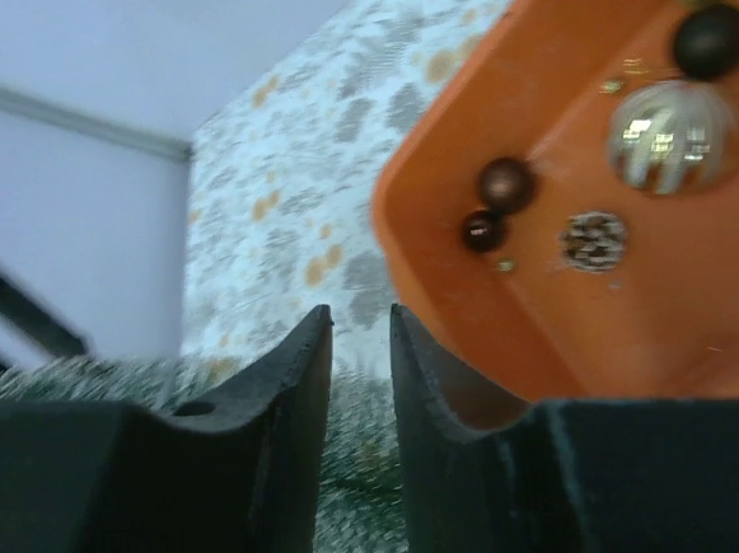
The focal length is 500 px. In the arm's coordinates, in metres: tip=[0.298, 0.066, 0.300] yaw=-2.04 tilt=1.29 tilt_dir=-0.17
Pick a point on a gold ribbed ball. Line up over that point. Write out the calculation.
Gold ribbed ball: at (664, 134)
Where the gripper would land: (662, 362)
Offset right in the image ≈ 0.044 m
Offset up in the image ≈ 0.127 m
Image right, in the arm's axes = (cos(yaw), sin(yaw)) = (cos(-2.04), sin(-2.04)) = (-0.452, -0.892)
Image up, in the arm's axes = (-sin(yaw), cos(yaw)) = (0.892, -0.452)
Move = offset right × image right + offset up × image up = 0.044 × (-0.452, -0.892) + 0.127 × (0.892, -0.452) = (0.093, -0.097) m
Goal = tip + move = (0.298, 0.066) + (0.093, -0.097) = (0.391, -0.031) m
Distance to move = √(0.093² + (-0.097)²) = 0.134 m
Lined up to begin with (within 0.02 m)? 0.134 ≥ 0.02, so no
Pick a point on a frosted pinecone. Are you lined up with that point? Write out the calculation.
Frosted pinecone: at (590, 239)
Where the gripper would land: (662, 362)
Offset right in the image ≈ -0.020 m
Offset up in the image ≈ 0.084 m
Image right, in the arm's axes = (cos(yaw), sin(yaw)) = (cos(-2.04), sin(-2.04)) = (-0.452, -0.892)
Image up, in the arm's axes = (-sin(yaw), cos(yaw)) = (0.892, -0.452)
Move = offset right × image right + offset up × image up = -0.020 × (-0.452, -0.892) + 0.084 × (0.892, -0.452) = (0.084, -0.020) m
Goal = tip + move = (0.298, 0.066) + (0.084, -0.020) = (0.382, 0.046) m
Distance to move = √(0.084² + (-0.020)²) = 0.086 m
Lined up (within 0.02 m)? 0.086 ≥ 0.02, so no
